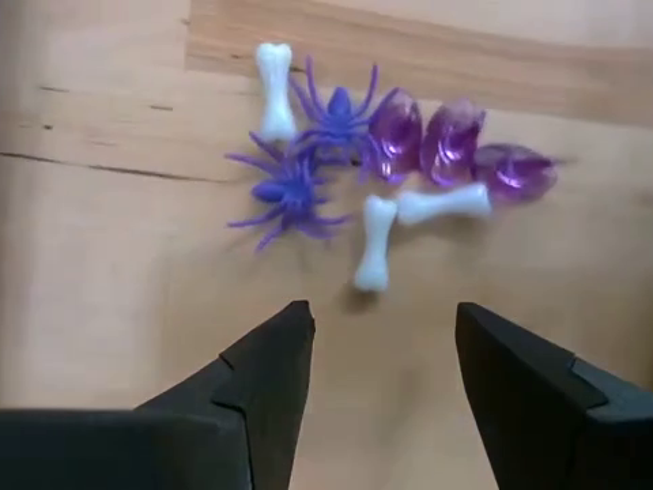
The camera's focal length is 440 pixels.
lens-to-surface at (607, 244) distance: 12 centimetres
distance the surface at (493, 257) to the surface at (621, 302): 4 centimetres
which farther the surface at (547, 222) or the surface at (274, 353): the surface at (547, 222)
